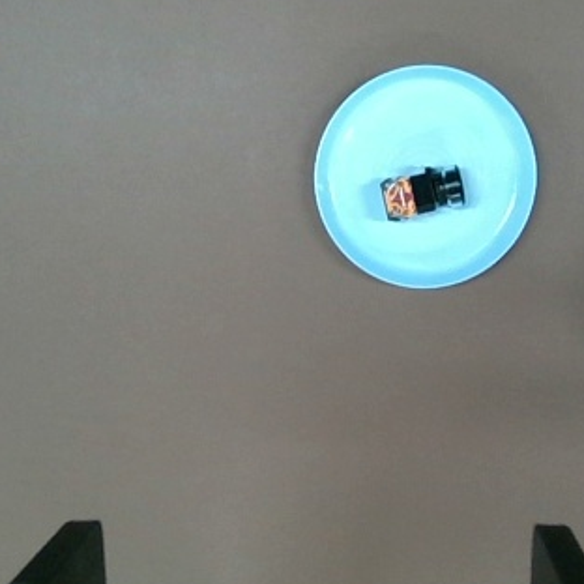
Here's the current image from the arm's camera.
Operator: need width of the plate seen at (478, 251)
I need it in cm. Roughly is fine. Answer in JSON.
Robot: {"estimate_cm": 19}
